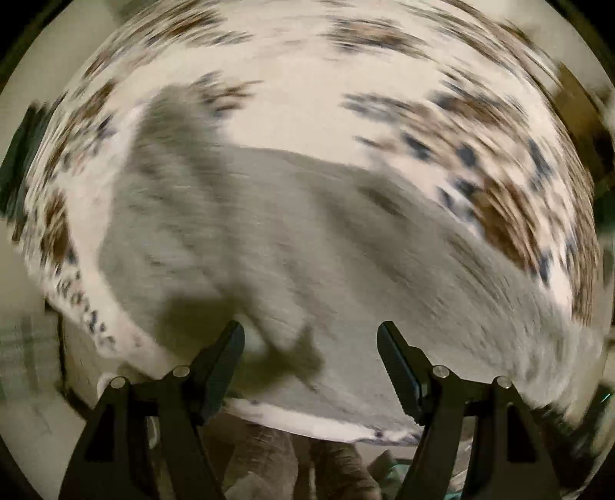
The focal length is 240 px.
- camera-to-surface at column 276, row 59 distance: 10.3 inches
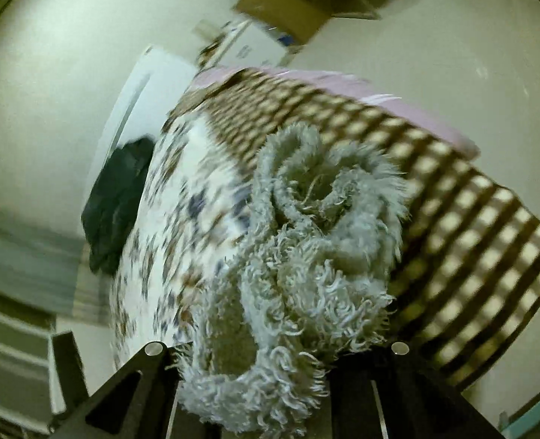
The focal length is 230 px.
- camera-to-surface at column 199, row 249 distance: 17.0 inches
